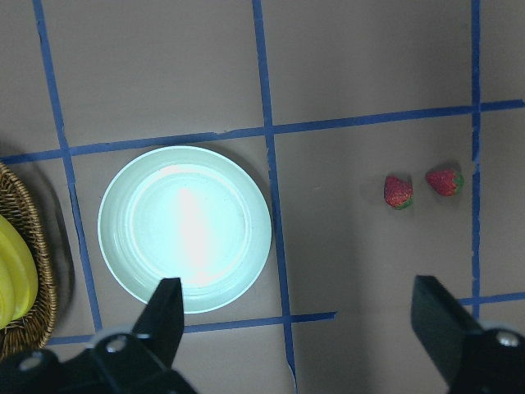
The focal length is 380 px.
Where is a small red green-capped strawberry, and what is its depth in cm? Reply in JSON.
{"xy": [398, 190], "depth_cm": 43.2}
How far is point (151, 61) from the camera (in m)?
0.428
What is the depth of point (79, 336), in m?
0.488
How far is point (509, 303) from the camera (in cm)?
48.4
